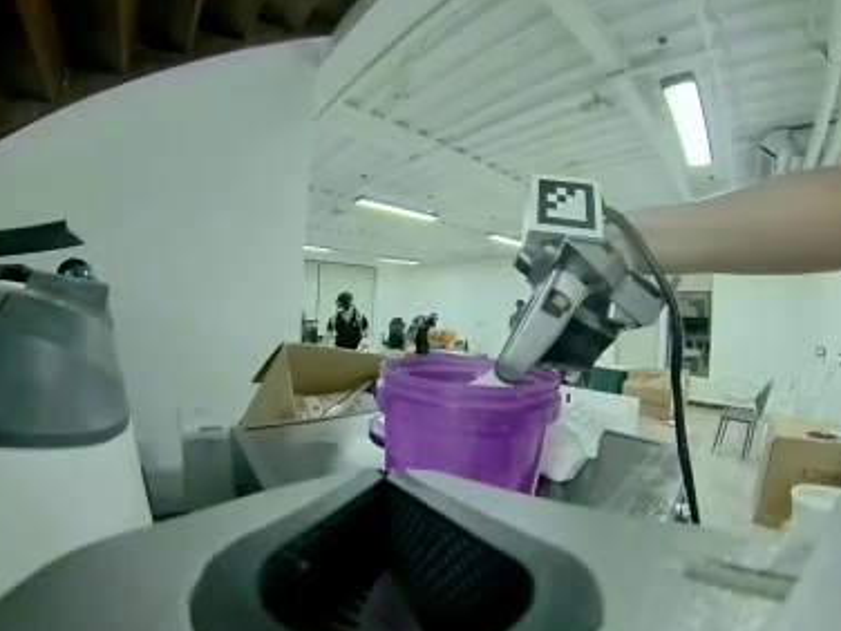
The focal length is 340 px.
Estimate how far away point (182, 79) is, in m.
1.14
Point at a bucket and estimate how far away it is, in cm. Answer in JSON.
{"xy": [446, 426], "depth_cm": 23.7}
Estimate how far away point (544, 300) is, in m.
0.27
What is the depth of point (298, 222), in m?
1.57
